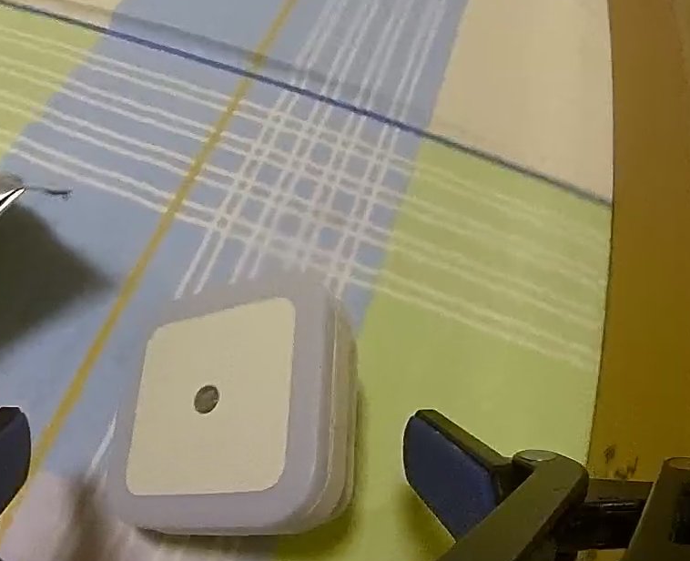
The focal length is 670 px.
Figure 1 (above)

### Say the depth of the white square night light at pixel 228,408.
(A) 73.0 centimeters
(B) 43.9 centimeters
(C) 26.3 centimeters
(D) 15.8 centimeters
D

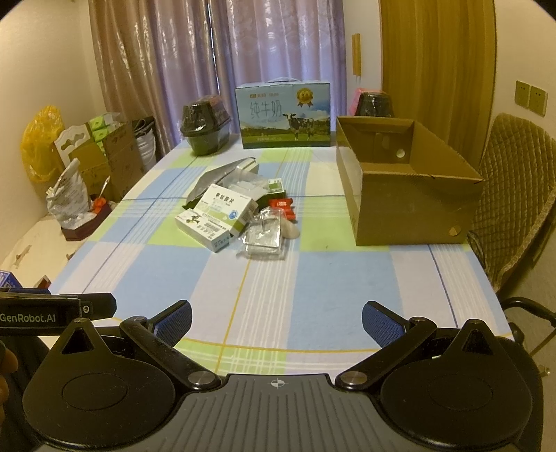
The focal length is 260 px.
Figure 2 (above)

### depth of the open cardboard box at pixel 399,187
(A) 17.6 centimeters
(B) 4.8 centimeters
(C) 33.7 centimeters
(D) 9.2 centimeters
C

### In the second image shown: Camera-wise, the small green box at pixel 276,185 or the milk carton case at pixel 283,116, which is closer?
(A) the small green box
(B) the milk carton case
A

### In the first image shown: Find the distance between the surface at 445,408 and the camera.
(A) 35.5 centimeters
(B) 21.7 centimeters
B

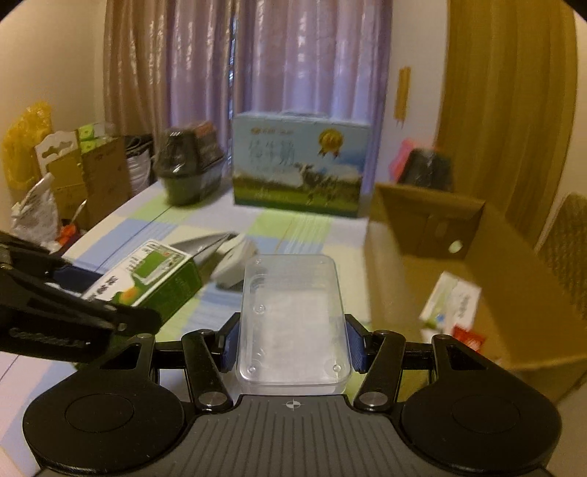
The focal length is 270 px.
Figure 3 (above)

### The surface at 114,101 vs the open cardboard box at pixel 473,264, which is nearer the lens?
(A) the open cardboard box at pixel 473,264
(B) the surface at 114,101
A

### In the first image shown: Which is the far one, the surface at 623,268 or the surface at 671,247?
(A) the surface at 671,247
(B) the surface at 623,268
B

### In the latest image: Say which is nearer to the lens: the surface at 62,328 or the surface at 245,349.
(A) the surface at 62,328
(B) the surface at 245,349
A

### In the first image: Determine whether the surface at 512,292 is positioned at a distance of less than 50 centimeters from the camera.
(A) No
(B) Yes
B

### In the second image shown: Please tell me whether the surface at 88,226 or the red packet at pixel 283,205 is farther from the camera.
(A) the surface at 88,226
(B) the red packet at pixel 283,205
A

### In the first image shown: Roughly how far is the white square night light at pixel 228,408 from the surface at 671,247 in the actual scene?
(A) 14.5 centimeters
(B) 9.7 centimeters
A

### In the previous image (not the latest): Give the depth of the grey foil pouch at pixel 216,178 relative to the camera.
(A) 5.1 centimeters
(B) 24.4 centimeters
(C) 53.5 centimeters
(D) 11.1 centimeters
C

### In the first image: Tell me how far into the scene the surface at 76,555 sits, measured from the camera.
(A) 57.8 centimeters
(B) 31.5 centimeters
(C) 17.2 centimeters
C

